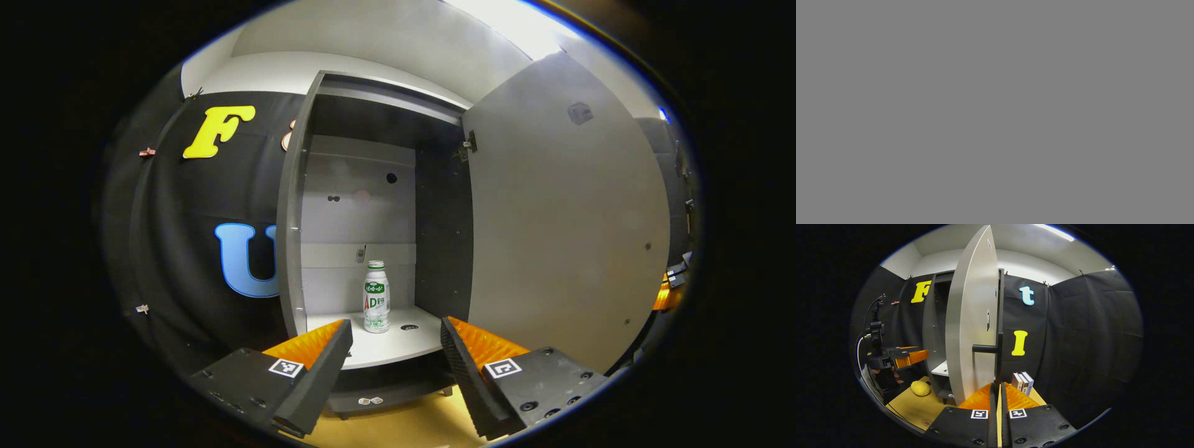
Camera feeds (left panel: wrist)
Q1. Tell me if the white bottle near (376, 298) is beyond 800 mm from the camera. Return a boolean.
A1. false

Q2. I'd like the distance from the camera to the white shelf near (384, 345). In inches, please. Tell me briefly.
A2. The distance from the camera to the white shelf near (384, 345) is 14.5 in.

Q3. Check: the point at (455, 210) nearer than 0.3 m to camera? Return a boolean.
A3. false

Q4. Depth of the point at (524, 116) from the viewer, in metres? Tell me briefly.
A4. The camera is separated from the point at (524, 116) by 0.258 m.

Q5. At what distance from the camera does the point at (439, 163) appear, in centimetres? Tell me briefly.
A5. The point at (439, 163) is at a depth of 53.1 cm.

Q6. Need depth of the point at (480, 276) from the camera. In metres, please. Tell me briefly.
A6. From where the picture was taken, the point at (480, 276) is about 0.370 m away.

